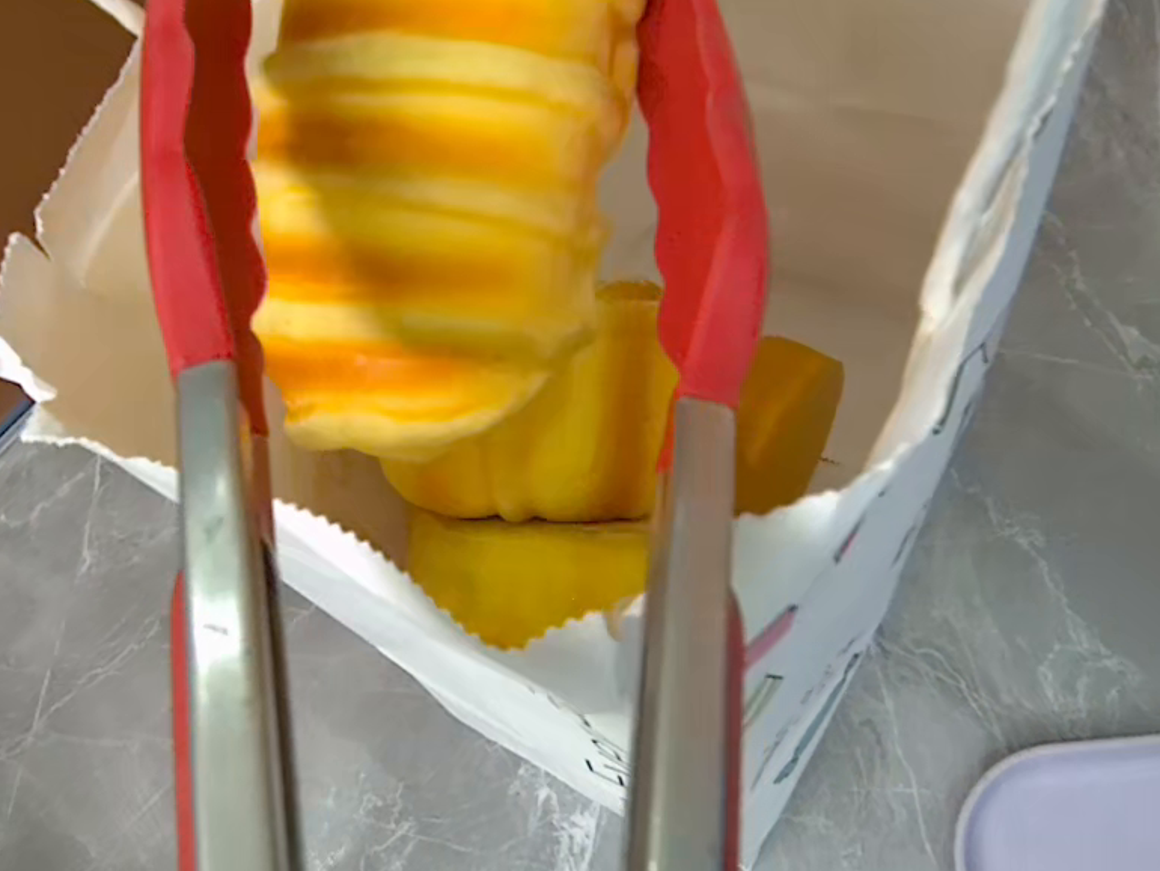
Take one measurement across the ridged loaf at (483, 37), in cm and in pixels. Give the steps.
Actual size ≈ 4.6 cm
Endpoints: (279, 9), (635, 58)
Apparent size = √((635 - 279)² + (58 - 9)²) = 359 px
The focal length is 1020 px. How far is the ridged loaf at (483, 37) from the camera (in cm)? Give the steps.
Depth = focal length × actual size / apparent size = 1020 × 4.6 / 359 = 13.1 cm
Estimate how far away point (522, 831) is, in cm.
37.9
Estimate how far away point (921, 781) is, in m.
0.342
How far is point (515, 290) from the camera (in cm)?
12.7
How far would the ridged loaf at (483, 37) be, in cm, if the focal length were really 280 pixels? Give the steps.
Depth = focal length × actual size / apparent size = 280 × 4.6 / 359 = 3.6 cm
